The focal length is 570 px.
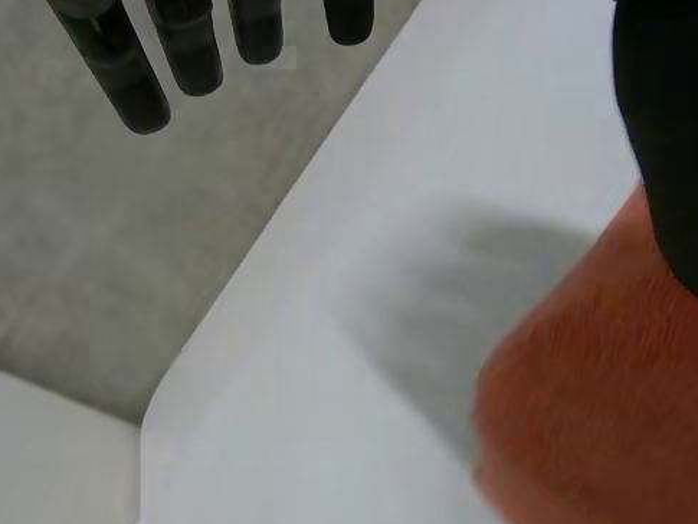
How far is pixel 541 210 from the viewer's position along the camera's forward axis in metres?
0.229

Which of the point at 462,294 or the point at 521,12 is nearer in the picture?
the point at 462,294

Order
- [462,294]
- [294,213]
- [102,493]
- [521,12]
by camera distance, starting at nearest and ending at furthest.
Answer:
[462,294] < [521,12] < [102,493] < [294,213]

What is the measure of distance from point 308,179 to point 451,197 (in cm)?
24.8

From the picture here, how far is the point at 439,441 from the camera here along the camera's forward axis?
20.7 centimetres

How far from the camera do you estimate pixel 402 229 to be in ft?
1.036

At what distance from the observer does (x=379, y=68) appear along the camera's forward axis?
21.06 inches

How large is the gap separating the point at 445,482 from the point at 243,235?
1.300 ft

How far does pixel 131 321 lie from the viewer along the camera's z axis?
54.0 centimetres

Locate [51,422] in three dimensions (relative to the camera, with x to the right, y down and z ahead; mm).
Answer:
(-247, 133, 474)

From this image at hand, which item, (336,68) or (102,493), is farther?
(336,68)

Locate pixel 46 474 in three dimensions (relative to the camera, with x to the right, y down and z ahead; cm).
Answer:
(-21.8, 15.3, 41.3)

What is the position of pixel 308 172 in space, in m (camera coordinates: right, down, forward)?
(-0.038, -0.085, 0.532)

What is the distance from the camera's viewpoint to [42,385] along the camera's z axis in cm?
52.7

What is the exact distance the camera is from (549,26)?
30.5cm

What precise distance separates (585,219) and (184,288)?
42.2 centimetres

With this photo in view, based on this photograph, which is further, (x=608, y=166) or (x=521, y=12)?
(x=521, y=12)

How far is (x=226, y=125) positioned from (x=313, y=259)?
0.192 metres

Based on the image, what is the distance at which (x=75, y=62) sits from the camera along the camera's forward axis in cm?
46.9

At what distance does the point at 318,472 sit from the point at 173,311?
0.335 metres

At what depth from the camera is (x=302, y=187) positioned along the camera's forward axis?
523mm

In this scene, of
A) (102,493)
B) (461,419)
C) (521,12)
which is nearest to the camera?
(461,419)

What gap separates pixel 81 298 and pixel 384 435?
387mm
